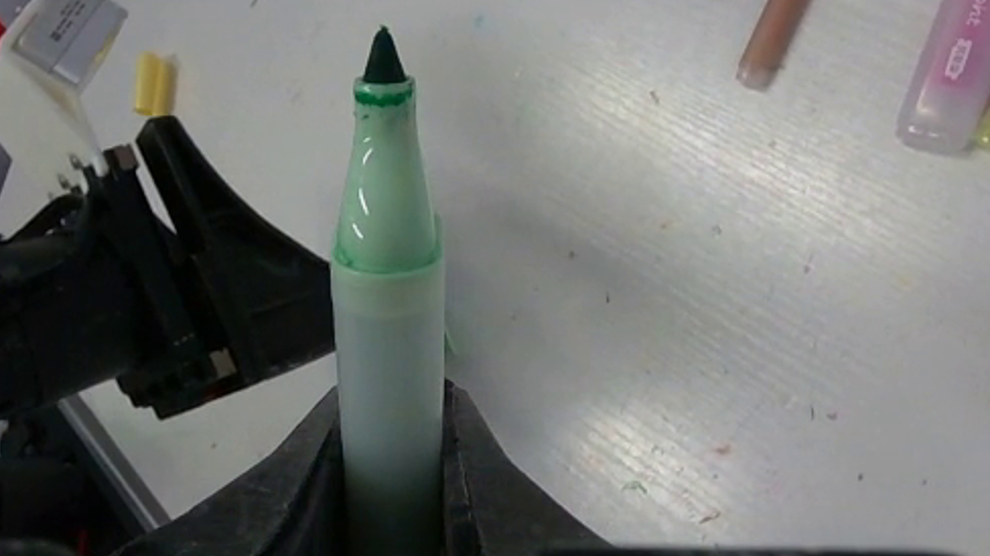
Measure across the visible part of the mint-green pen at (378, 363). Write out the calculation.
Physical size ≈ 1.4 cm
Endpoints: (337, 365), (443, 362)
Size in pixels = sqrt((443 - 337)^2 + (365 - 362)^2) = 106 px
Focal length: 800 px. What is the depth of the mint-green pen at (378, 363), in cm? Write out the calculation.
Distance from the camera = focal length * physical size / size in pixels = 800 * 1.4 / 106 = 10.6 cm
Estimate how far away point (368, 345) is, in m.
0.10
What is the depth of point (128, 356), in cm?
27.8
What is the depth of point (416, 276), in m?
0.10
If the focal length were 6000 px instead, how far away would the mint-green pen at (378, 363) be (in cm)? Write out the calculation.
Distance from the camera = focal length * physical size / size in pixels = 6000 * 1.4 / 106 = 79.2 cm
